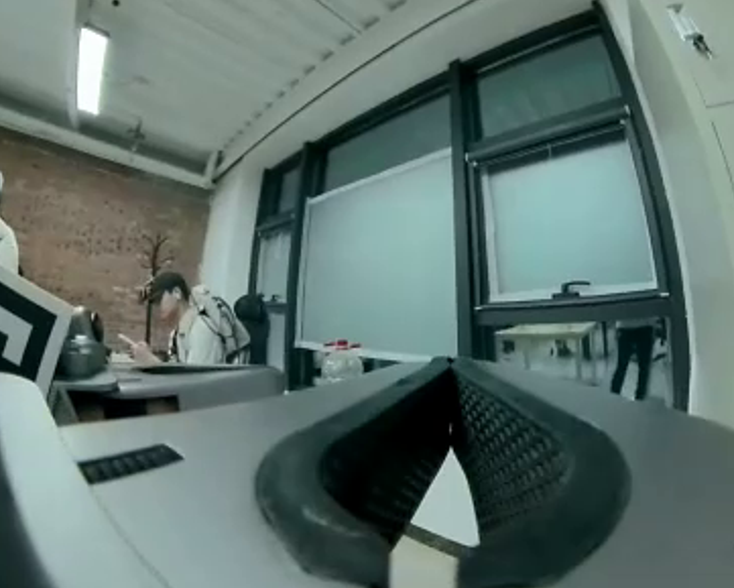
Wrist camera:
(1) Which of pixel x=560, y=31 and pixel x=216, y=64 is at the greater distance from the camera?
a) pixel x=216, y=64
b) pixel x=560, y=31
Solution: a
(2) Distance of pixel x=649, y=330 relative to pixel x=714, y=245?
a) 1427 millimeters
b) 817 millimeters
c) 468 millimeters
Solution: b
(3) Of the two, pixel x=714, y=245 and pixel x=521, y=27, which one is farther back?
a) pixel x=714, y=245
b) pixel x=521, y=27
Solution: b
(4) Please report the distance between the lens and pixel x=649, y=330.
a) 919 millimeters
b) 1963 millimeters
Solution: a
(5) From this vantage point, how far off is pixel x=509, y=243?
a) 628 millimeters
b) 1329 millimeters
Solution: b
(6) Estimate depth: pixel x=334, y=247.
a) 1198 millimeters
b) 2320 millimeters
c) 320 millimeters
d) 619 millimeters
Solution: b
